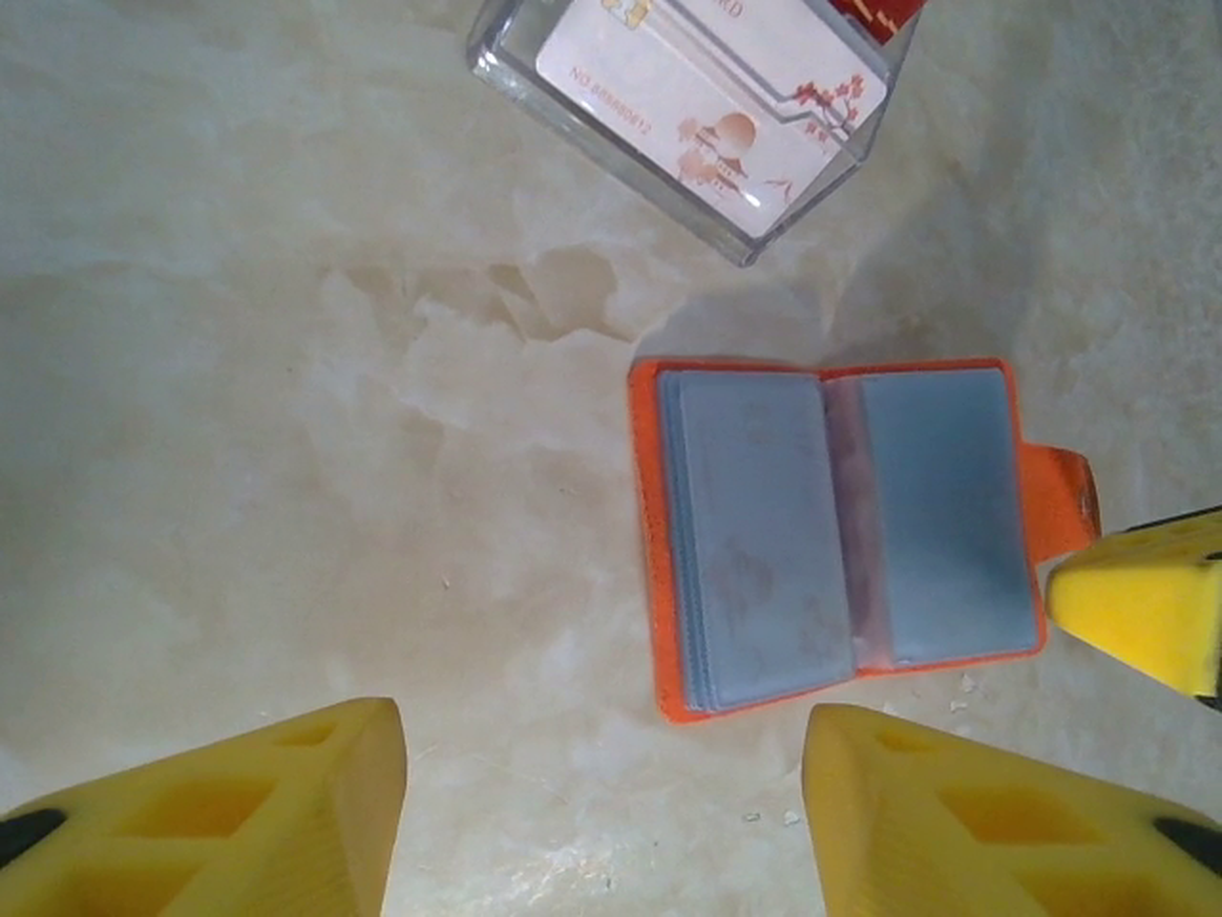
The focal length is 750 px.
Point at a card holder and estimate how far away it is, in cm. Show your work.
Location: (850, 524)
Endpoints: (856, 368), (883, 672)
Apparent size = √((883 - 856)² + (672 - 368)²) = 305 px
Physical size ≈ 9.8 cm
Distance = focal length × physical size / apparent size = 750 × 9.8 / 305 = 24.1 cm
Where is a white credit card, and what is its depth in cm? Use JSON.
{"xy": [711, 85], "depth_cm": 20.4}
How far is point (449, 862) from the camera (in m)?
0.168
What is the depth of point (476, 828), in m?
0.173
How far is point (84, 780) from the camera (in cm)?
13.5
